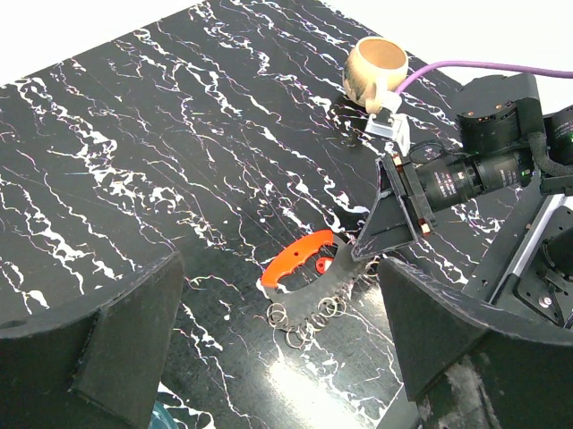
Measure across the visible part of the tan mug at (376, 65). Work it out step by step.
Actual span: about 11.2 cm
Opposite edges: (351, 98), (394, 43)
Apparent span = sqrt((394 - 351)^2 + (98 - 43)^2) = 70 px
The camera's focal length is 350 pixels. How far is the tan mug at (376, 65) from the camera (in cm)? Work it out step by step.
Depth = focal length * actual span / apparent span = 350 * 11.2 / 70 = 56.0 cm
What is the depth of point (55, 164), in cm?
47.4
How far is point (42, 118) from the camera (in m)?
0.510
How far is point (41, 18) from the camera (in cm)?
52.0
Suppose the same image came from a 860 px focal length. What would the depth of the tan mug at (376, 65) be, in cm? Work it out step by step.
Depth = focal length * actual span / apparent span = 860 * 11.2 / 70 = 137.6 cm
